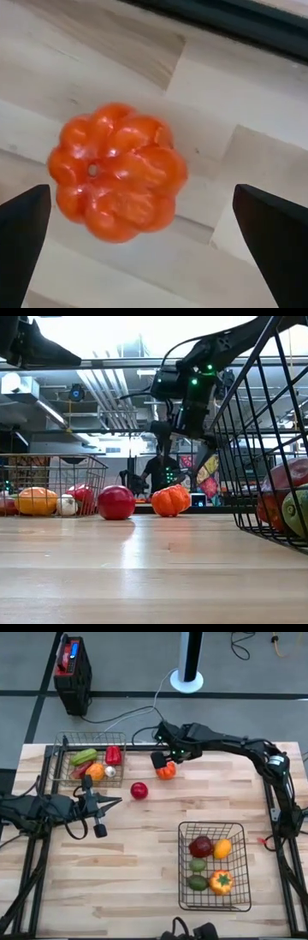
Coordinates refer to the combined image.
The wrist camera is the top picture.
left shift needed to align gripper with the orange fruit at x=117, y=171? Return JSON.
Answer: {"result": true}
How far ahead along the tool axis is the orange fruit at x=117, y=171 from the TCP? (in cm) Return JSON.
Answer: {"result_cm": 3.3}
